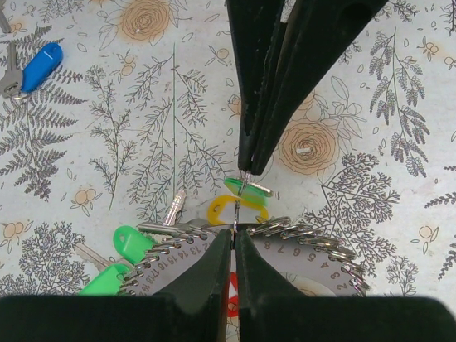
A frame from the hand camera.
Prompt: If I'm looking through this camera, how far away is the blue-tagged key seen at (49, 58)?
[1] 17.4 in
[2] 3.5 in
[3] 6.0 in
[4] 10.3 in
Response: 4

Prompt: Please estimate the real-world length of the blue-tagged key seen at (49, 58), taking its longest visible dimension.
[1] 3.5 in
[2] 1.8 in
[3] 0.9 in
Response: 2

